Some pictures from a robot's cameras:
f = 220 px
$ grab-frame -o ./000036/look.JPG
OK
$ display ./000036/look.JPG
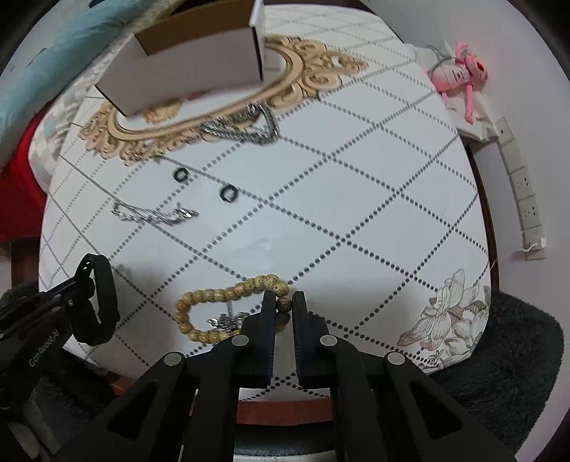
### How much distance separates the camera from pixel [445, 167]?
about 15.9 centimeters

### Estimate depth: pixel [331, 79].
about 17.8 centimeters

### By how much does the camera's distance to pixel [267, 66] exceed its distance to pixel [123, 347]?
about 3.7 centimeters

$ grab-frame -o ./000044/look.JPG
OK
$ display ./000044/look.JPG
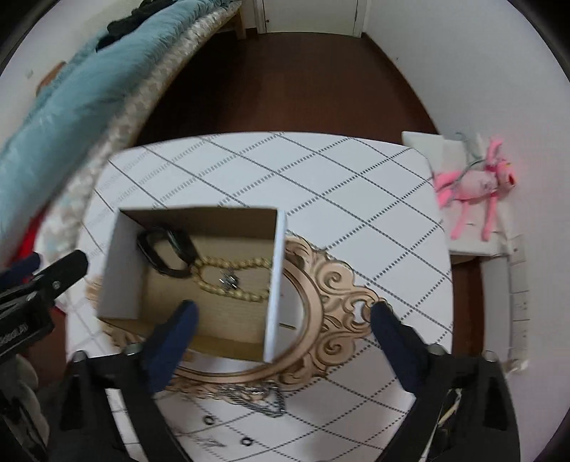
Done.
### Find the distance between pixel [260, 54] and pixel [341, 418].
about 178.5 centimeters

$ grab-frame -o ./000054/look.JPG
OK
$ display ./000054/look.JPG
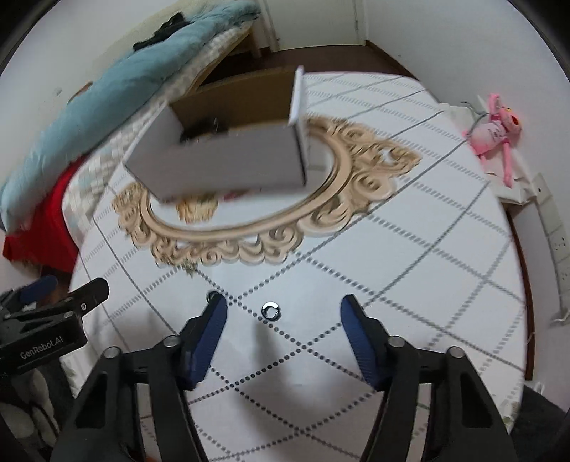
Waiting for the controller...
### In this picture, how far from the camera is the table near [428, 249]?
about 14.9 centimeters

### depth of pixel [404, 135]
about 20.4 centimeters

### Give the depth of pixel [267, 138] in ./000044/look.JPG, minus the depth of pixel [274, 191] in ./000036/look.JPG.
12.3 centimeters

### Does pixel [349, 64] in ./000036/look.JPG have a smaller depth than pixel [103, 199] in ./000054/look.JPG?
yes

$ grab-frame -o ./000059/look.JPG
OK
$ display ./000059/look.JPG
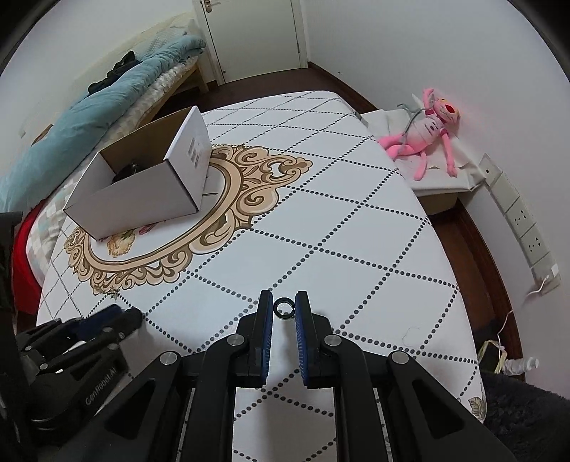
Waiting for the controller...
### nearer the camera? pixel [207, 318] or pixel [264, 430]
pixel [264, 430]

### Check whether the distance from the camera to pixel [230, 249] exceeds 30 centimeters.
no

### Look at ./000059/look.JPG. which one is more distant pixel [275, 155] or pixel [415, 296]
pixel [275, 155]

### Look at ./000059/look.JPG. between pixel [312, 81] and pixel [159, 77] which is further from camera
pixel [312, 81]

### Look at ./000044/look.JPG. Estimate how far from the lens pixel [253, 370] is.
about 19.8 centimeters

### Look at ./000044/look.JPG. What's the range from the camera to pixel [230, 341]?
about 19.5 centimeters

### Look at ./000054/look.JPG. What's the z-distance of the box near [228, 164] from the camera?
about 17.5 centimeters

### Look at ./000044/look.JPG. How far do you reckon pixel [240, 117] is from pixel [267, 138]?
about 76.9 centimeters

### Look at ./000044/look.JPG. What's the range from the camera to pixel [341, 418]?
about 17.6 centimeters

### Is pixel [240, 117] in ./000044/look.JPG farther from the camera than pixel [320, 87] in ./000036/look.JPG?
yes

